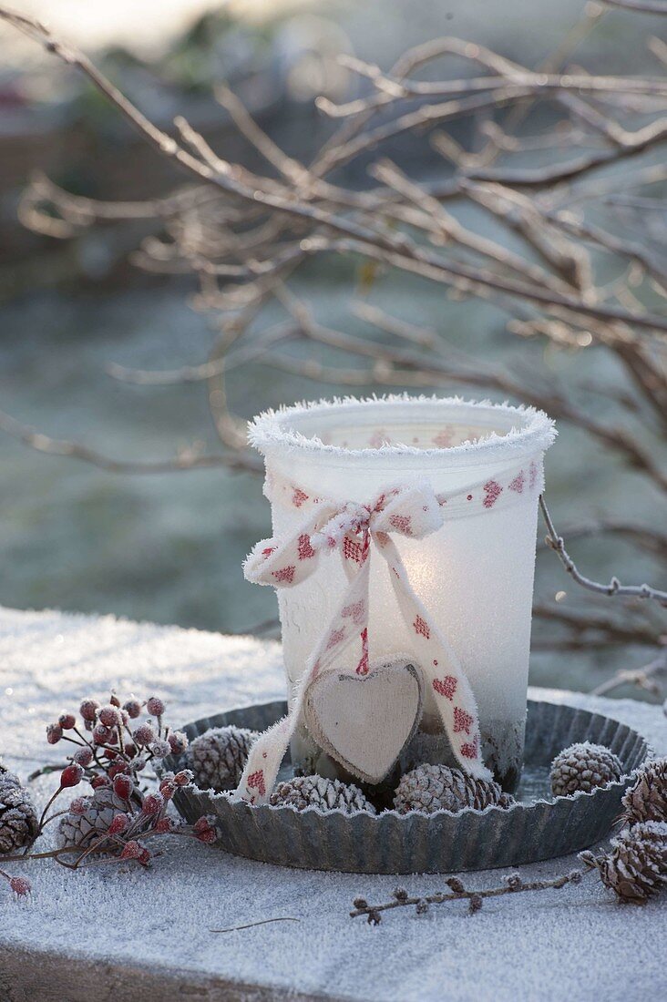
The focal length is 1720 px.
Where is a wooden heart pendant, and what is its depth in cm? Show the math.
Pixel: (365, 715)
Endpoints: (320, 747), (422, 678)
Span in pixels = sqrt((422 - 320)^2 + (747 - 678)^2) = 123 px
Physical span ≈ 5.7 cm
Depth = focal length * physical span / span in pixels = 1720 * 5.7 / 123 = 79.7 cm
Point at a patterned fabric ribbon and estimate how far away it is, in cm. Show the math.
Pixel: (355, 604)
Endpoints: (265, 800), (409, 487)
Span in pixels = sqrt((409 - 265)^2 + (800 - 487)^2) = 345 px
Physical span ≈ 15.7 cm
Depth = focal length * physical span / span in pixels = 1720 * 15.7 / 345 = 78.3 cm
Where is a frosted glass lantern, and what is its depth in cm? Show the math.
Pixel: (436, 562)
Endpoints: (374, 400), (508, 788)
Span in pixels = sqrt((508 - 374)^2 + (788 - 400)^2) = 410 px
Physical span ≈ 19.4 cm
Depth = focal length * physical span / span in pixels = 1720 * 19.4 / 410 = 81.4 cm
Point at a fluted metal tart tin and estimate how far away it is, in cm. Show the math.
Pixel: (437, 829)
Endpoints: (189, 821), (622, 792)
Span in pixels = sqrt((622 - 189)^2 + (821 - 792)^2) = 434 px
Physical span ≈ 19.7 cm
Depth = focal length * physical span / span in pixels = 1720 * 19.7 / 434 = 78.1 cm
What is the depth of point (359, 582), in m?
0.78
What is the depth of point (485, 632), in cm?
81.6
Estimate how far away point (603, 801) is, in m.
0.79
